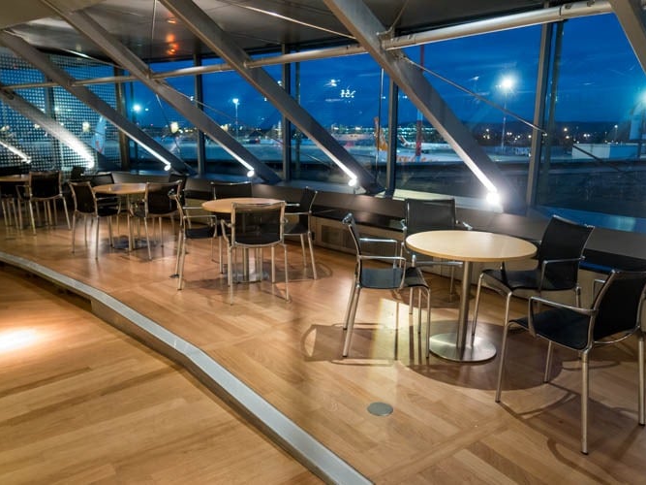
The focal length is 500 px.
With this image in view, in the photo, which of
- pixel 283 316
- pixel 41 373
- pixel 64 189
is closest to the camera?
pixel 41 373

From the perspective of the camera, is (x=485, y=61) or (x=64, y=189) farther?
(x=64, y=189)

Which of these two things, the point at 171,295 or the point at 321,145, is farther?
the point at 321,145

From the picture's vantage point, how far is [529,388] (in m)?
3.09

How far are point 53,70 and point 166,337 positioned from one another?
20.2ft

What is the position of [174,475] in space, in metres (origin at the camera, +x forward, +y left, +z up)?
(2.38, 0.71, -1.11)

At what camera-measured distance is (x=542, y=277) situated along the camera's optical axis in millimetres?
3526

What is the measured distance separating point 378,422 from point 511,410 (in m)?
0.78

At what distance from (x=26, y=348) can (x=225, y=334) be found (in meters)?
1.60

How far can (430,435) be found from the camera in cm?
261

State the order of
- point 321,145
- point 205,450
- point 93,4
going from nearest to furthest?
point 205,450 → point 93,4 → point 321,145

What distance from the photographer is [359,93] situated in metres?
6.76

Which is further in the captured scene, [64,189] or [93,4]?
[64,189]

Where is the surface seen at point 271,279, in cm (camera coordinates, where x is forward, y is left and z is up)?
(532, 55, -40)

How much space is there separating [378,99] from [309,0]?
1984mm

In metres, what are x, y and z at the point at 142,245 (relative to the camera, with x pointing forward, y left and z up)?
(6.87, 2.48, -0.05)

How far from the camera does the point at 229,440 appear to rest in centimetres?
268

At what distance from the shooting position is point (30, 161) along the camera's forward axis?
9.62 m

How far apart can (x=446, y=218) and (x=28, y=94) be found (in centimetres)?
852

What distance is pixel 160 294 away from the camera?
4811 millimetres

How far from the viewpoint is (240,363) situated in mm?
3397

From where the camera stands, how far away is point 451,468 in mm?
2342

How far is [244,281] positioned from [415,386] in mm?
2581
